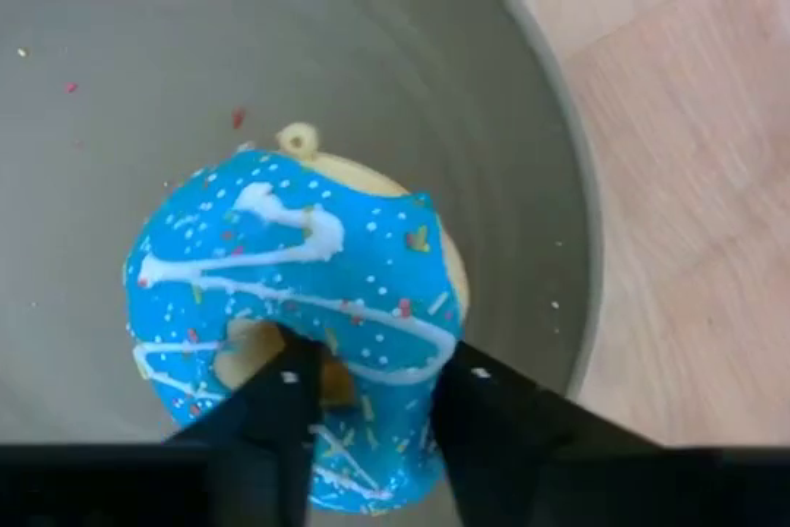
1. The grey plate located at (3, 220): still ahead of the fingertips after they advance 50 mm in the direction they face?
no
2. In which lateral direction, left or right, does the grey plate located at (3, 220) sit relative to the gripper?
left
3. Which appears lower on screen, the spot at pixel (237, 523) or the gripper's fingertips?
the spot at pixel (237, 523)
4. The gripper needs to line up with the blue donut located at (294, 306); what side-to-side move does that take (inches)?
left 0.7 in
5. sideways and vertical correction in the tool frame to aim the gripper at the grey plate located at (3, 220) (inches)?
left 3.8 in, then up 0.9 in
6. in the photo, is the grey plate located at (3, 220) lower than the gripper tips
no
